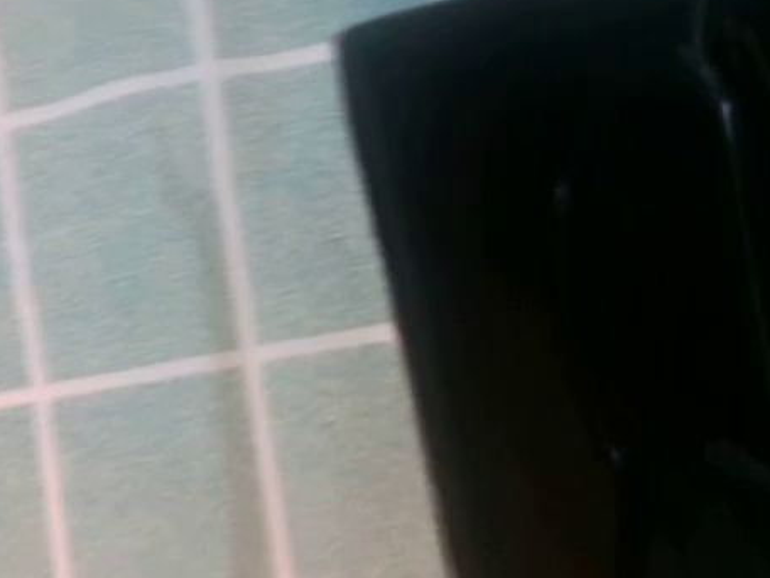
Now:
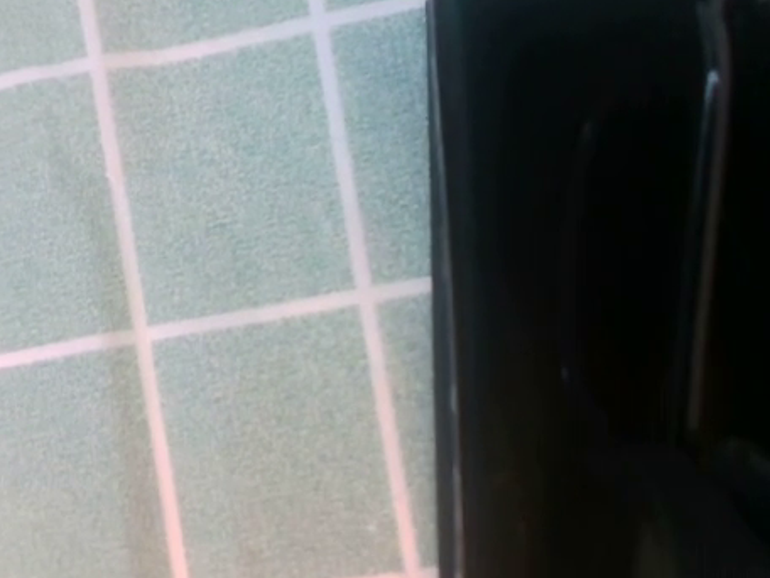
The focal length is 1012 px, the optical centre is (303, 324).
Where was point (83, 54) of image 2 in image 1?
[193, 62]
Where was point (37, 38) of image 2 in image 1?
[144, 45]
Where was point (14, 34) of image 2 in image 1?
[119, 42]
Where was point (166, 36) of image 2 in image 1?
[278, 43]
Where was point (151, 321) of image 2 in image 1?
[260, 342]
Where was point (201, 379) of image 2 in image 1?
[314, 403]
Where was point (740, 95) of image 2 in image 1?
moved
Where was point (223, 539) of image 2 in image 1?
[337, 572]
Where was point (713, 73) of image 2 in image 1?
moved
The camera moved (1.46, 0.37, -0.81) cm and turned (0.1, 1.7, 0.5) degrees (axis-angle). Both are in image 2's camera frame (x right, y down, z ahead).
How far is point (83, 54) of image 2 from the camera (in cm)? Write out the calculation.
Match in image 1: (193, 62)
Lens distortion: small
With the camera's turn undone = (193, 62) rotated by (-0.1, -1.7, -0.5) degrees = (160, 64)
Shift in x = 160 - 83 = 77 px
Pixels from centre = 160 - 303 = -143 px
Depth = (focal length · move right - pixels from centre · move ahead) / shift = (1012 · 1.46 - (-143) · (-0.81)) / 77 = (1477.52 - 115.83) / 77 = 1361.69 / 77 = 17.7 cm
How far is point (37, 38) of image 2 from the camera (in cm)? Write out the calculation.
Match in image 1: (144, 45)
Lens distortion: small
With the camera's turn undone = (144, 45) rotated by (-0.1, -1.7, -0.5) degrees = (111, 47)
Shift in x = 111 - 37 = 74 px
Pixels from centre = 111 - 303 = -192 px
Depth = (focal length · move right - pixels from centre · move ahead) / shift = (1012 · 1.46 - (-192) · (-0.81)) / 74 = (1477.52 - 155.52) / 74 = 1322 / 74 = 17.9 cm
